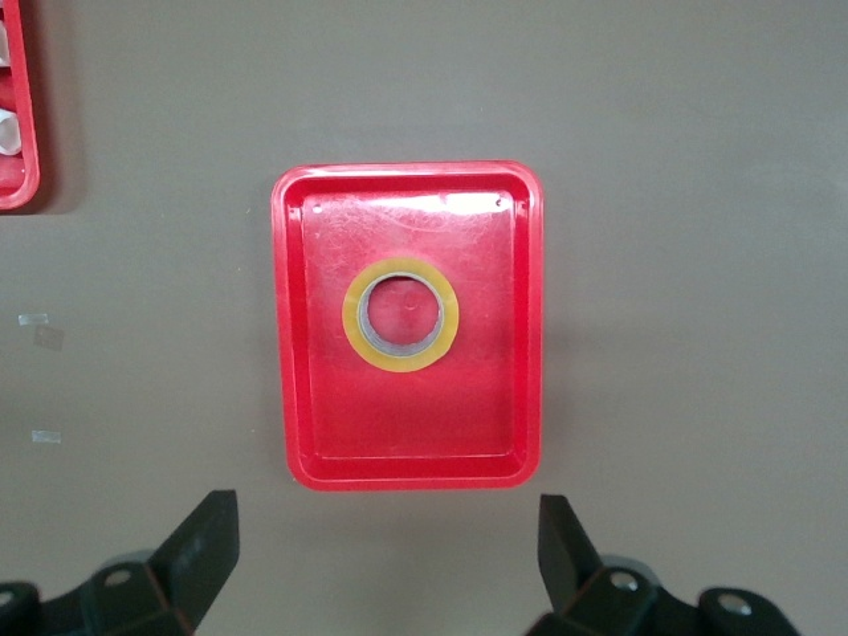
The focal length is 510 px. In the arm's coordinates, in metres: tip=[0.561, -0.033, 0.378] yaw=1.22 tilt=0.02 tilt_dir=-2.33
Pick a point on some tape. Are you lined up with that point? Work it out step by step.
Tape: pixel (390, 357)
Going straight down, the gripper lands at: (419, 337)
Offset right in the picture: about -0.027 m
Offset up in the picture: about -0.012 m
Picture right, in the arm's axes = (cos(yaw), sin(yaw)) = (cos(1.22), sin(1.22)) = (0.344, 0.939)
Picture up, in the arm's axes = (-sin(yaw), cos(yaw)) = (-0.939, 0.344)
Move = offset right * picture right + offset up * picture up = -0.027 * (0.344, 0.939) + (-0.012) * (-0.939, 0.344) = (0.002, -0.029) m
Goal = tip + move = (0.561, -0.033) + (0.002, -0.029) = (0.563, -0.062) m
Distance to move = sqrt(0.002^2 + (-0.029)^2) = 0.029 m
Lined up (within 0.02 m)? 0.029 >= 0.02, so no
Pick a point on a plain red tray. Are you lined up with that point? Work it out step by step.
Plain red tray: pixel (455, 423)
Going straight down, the gripper lands at: (419, 337)
Offset right in the picture: about 0.037 m
Offset up in the picture: about -0.095 m
Picture right, in the arm's axes = (cos(yaw), sin(yaw)) = (cos(1.22), sin(1.22)) = (0.344, 0.939)
Picture up, in the arm's axes = (-sin(yaw), cos(yaw)) = (-0.939, 0.344)
Move = offset right * picture right + offset up * picture up = 0.037 * (0.344, 0.939) + (-0.095) * (-0.939, 0.344) = (0.102, 0.002) m
Goal = tip + move = (0.561, -0.033) + (0.102, 0.002) = (0.663, -0.031) m
Distance to move = sqrt(0.102^2 + 0.002^2) = 0.102 m
Lined up (within 0.02 m)? 0.102 >= 0.02, so no
